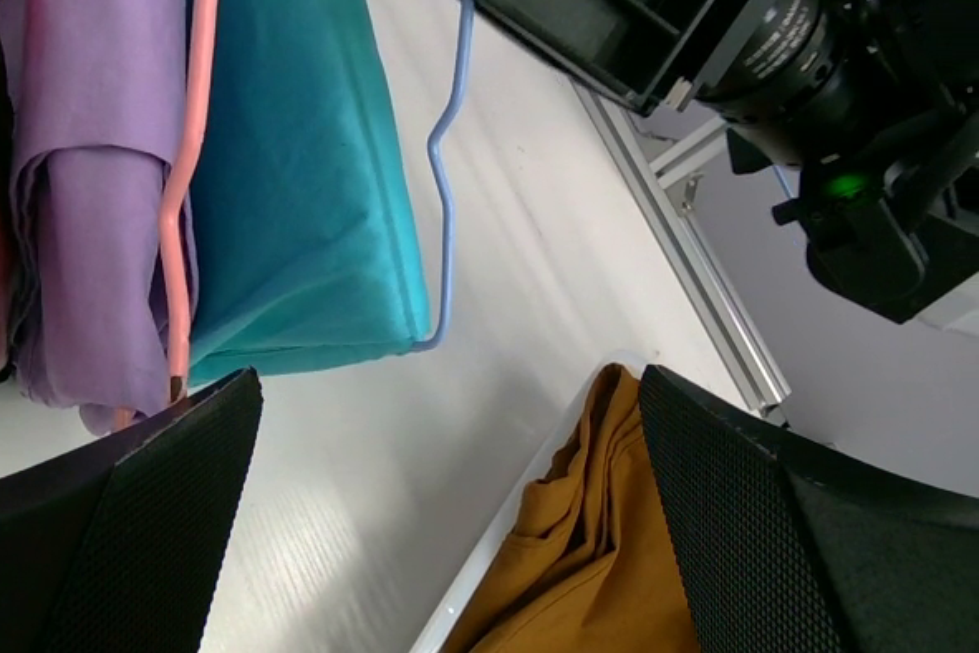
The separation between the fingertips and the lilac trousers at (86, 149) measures 12 centimeters.
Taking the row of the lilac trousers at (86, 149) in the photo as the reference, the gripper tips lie below it.
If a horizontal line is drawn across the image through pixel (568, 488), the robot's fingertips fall above it.
